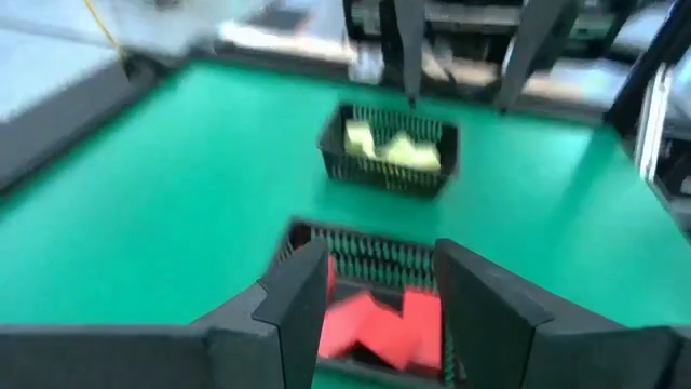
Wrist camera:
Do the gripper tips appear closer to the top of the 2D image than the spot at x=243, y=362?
yes
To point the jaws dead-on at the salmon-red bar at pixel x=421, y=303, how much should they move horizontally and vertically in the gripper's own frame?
right: 0.052 m and down: 0.130 m
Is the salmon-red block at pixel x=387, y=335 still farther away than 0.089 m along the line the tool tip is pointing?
yes
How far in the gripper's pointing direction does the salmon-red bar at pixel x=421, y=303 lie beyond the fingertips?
0.153 m
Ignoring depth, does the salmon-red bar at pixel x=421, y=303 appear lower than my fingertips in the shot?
yes
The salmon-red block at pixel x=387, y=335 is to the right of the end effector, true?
yes
